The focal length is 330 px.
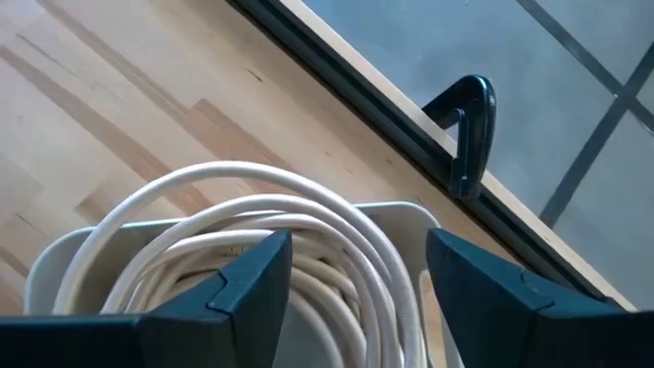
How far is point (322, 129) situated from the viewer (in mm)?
263

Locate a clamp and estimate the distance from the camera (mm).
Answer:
[470, 129], 253 mm

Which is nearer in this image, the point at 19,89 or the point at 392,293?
the point at 392,293

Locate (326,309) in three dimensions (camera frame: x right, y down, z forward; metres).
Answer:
(-0.004, 0.061, 0.161)

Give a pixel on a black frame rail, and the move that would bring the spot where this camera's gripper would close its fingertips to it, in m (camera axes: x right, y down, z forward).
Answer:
(410,133), offset (0.049, -0.059, 0.150)

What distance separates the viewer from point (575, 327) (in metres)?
0.050

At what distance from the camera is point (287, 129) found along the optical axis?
0.844ft

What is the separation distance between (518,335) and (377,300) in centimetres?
8.4

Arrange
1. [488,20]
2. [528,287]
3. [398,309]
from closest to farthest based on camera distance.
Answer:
[528,287], [398,309], [488,20]

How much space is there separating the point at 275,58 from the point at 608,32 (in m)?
1.883

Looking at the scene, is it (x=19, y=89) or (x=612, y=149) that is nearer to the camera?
(x=19, y=89)

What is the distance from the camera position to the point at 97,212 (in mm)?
222

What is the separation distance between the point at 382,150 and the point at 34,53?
0.261m

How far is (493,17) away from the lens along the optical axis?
132.0cm

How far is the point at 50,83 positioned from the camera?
0.227 meters

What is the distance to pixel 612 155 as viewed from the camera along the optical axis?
137.3 centimetres

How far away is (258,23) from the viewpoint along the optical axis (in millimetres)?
264

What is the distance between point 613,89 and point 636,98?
0.124 metres

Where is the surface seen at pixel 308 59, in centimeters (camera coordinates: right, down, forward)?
(-2.0, -9.9, 25.9)
